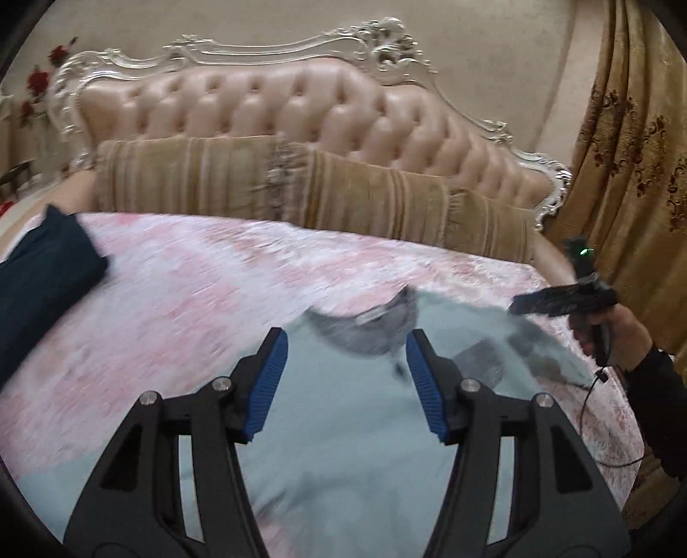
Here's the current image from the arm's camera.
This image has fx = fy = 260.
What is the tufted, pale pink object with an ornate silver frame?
A headboard
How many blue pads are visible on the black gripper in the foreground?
Two
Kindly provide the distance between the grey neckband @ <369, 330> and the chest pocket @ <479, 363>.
0.155 meters.
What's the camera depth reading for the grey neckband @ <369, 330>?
0.297 meters.
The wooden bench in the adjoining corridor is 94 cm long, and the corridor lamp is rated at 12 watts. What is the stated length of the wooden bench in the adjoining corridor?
94 cm
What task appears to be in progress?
A garment is being arranged or folded on a bed.
